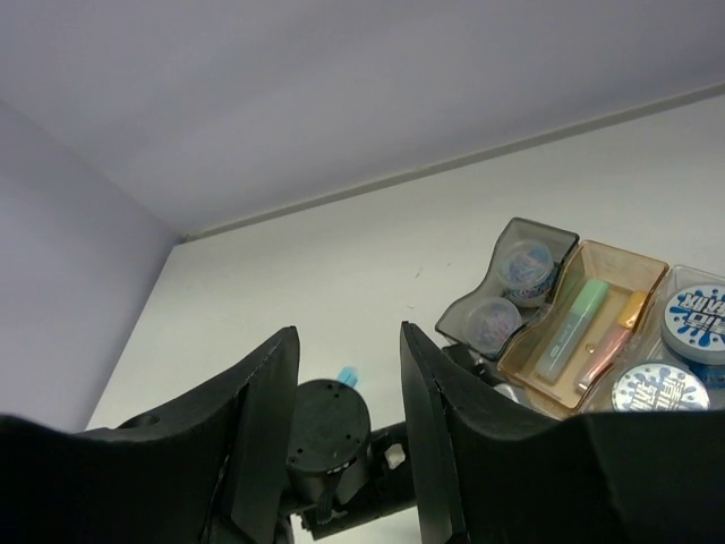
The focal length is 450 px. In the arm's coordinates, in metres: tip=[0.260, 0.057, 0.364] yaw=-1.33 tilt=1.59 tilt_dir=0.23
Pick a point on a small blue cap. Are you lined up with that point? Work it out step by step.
Small blue cap: at (346, 371)
Where the gripper would land if lowered vertically: (561, 531)
Offset right in the picture: about -0.210 m
Offset up in the picture: about 0.206 m
Picture right, in the arm's axes = (cos(yaw), sin(yaw)) = (cos(-1.33), sin(-1.33)) = (0.238, -0.971)
Picture up, in the arm's axes = (-sin(yaw), cos(yaw)) = (0.971, 0.238)
Move = offset right * picture right + offset up * picture up = -0.210 * (0.238, -0.971) + 0.206 * (0.971, 0.238) = (0.150, 0.253) m
Target = tip + move = (0.260, 0.057) + (0.150, 0.253) = (0.410, 0.310) m
Distance to move = sqrt(0.150^2 + 0.253^2) = 0.294 m
Lined up (within 0.02 m)? 0.294 >= 0.02, so no
